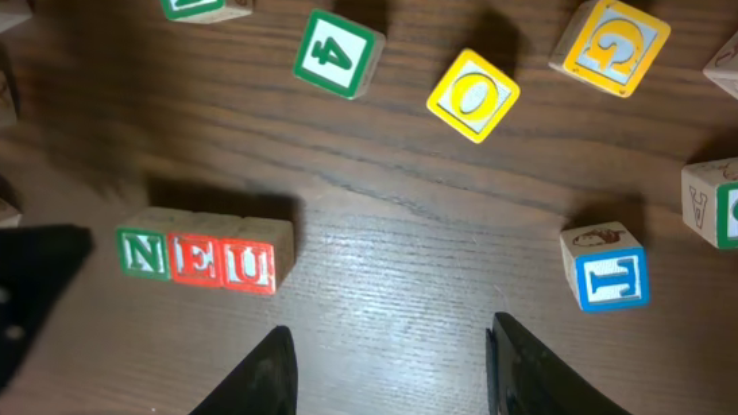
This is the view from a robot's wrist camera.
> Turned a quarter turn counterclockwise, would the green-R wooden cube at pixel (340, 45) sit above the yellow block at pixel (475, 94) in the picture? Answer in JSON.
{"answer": "no"}
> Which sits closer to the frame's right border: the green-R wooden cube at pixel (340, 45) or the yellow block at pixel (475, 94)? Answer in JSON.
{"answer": "the yellow block"}
